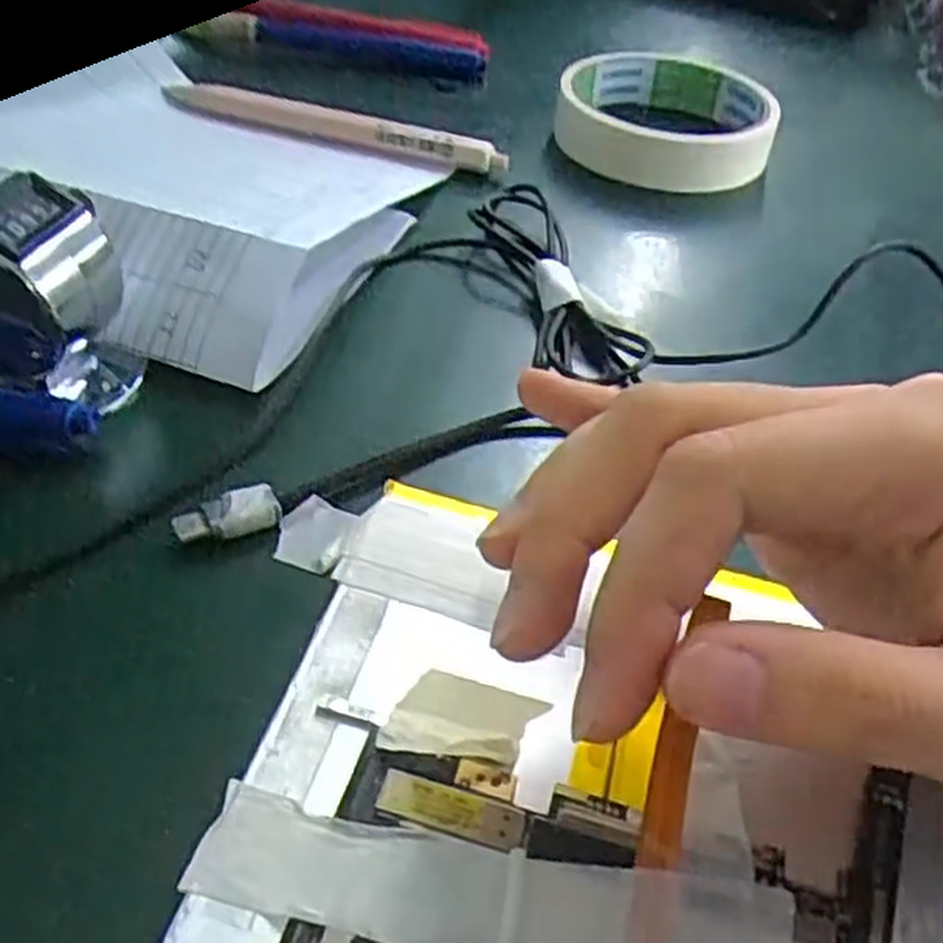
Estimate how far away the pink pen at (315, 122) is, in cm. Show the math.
Edges: (163, 89), (509, 163)
Physical span across the line of sight ≈ 13.7 cm
Span in pixels = √((509 − 163)² + (163 − 89)²) = 354 px
Focal length ≈ 950 px
Distance = focal length × physical span ÷ span in pixels = 950 × 13.7 ÷ 354 = 36.8 cm
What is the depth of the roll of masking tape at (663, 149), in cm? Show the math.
Edges: (556, 98), (774, 142)
Physical span across the line of sight ≈ 9.1 cm
Span in pixels = √((774 − 556)² + (142 − 98)²) = 222 px
Distance = focal length × physical span ÷ span in pixels = 950 × 9.1 ÷ 222 = 38.9 cm
